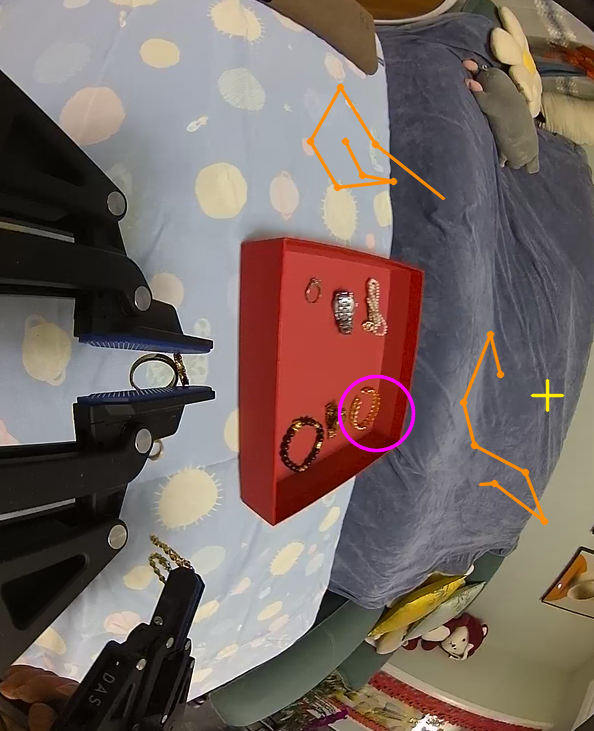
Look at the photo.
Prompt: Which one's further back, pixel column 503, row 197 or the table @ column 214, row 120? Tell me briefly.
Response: That's pixel column 503, row 197.

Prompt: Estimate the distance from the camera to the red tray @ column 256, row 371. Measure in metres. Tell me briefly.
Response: Maybe 0.233 m.

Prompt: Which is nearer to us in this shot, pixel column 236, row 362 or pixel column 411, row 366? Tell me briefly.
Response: Should be pixel column 236, row 362.

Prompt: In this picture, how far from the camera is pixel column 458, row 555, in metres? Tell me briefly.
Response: Looks like 1.180 m.

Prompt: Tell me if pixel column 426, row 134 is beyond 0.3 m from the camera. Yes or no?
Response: yes

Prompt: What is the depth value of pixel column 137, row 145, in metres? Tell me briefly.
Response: 0.144 m from the camera.

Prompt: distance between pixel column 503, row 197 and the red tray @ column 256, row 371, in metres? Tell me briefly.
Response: Approximately 1.174 m.

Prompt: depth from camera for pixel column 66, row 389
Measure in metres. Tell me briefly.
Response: The depth is 0.155 m.

